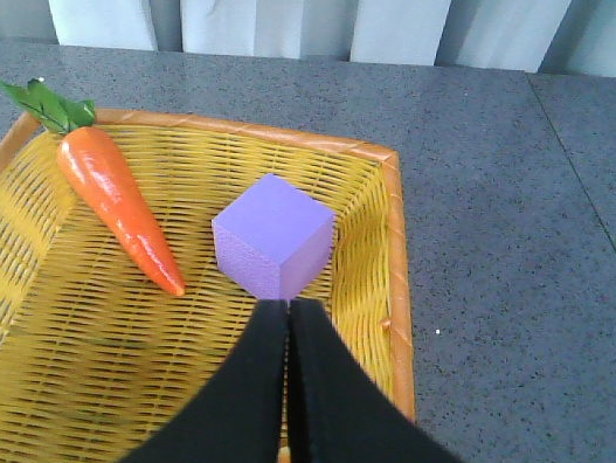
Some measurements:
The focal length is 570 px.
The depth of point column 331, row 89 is 59.6cm.
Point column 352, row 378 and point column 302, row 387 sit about 0.7cm from each other.
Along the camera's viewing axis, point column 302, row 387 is 8.1cm out.
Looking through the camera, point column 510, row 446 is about 38.3cm away.
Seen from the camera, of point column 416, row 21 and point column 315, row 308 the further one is point column 416, row 21.
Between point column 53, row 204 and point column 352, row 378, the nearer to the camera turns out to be point column 352, row 378.
